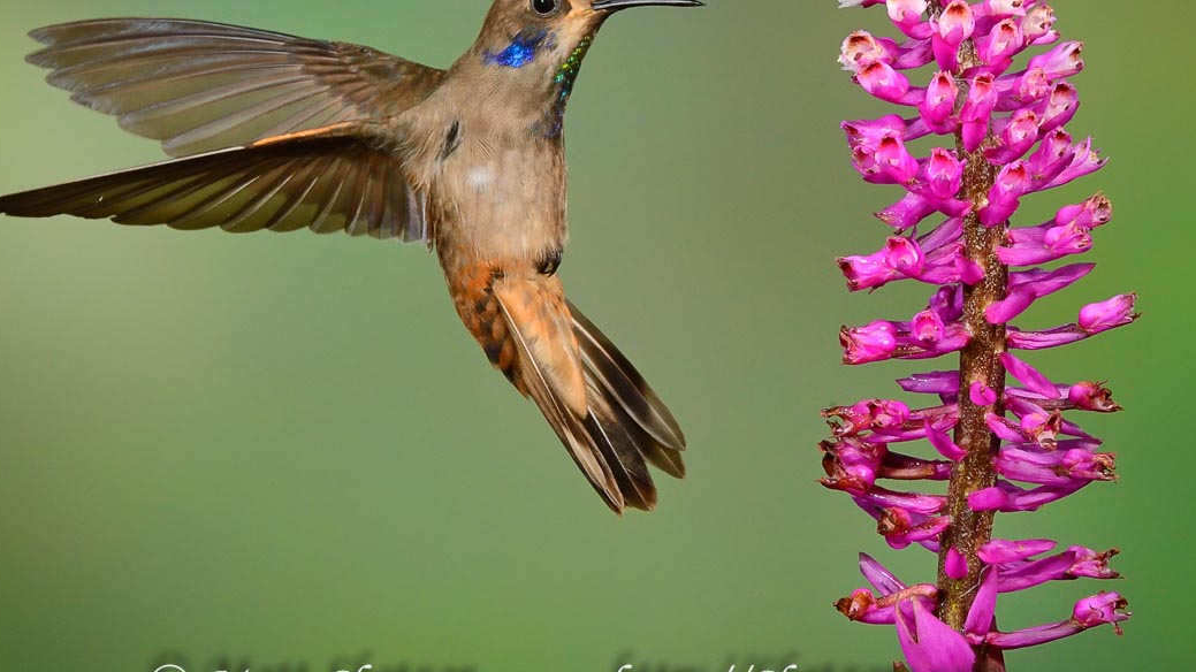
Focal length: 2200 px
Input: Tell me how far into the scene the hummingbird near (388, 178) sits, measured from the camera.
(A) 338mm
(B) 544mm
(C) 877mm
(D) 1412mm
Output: A
